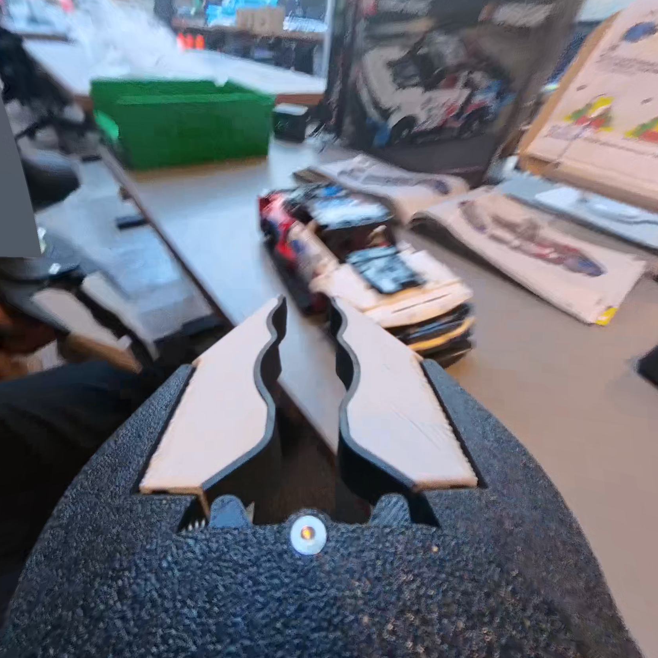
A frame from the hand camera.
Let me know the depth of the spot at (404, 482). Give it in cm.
It's about 6.5 centimeters away.
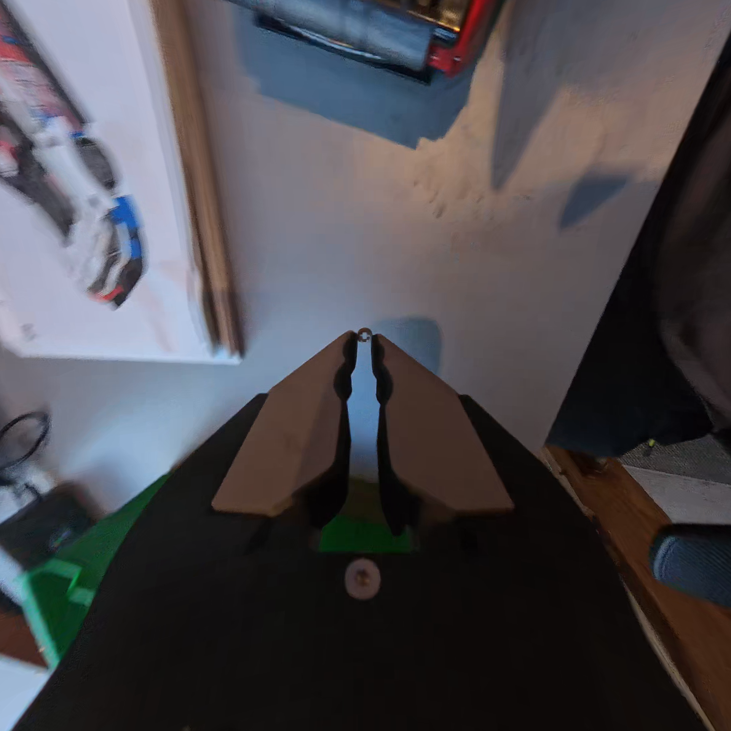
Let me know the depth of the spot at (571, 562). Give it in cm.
It's about 5.6 centimeters away.
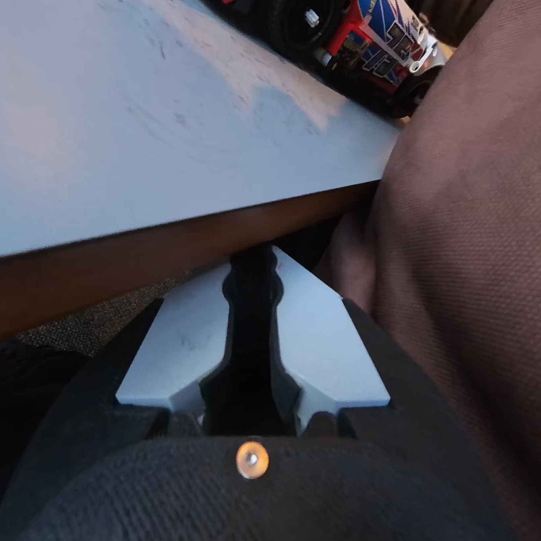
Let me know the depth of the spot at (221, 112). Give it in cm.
It's about 8.7 centimeters away.
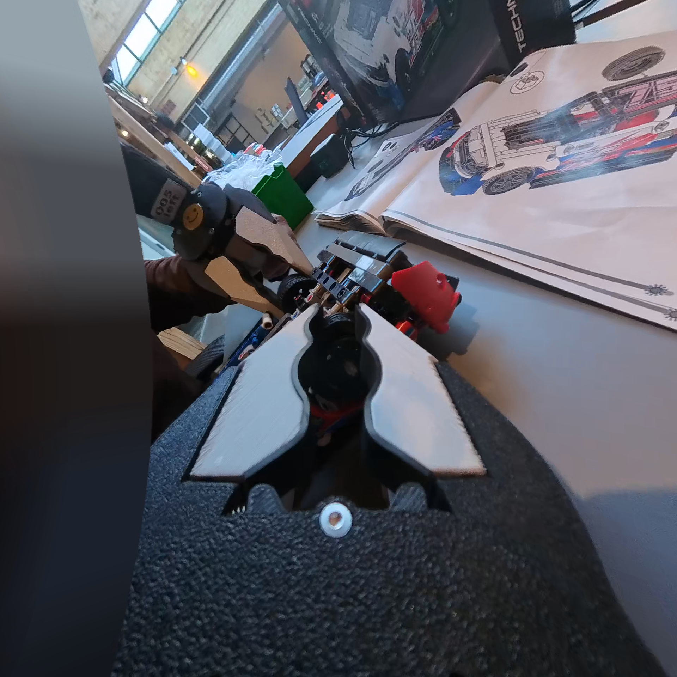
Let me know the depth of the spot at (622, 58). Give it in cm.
It's about 20.0 centimeters away.
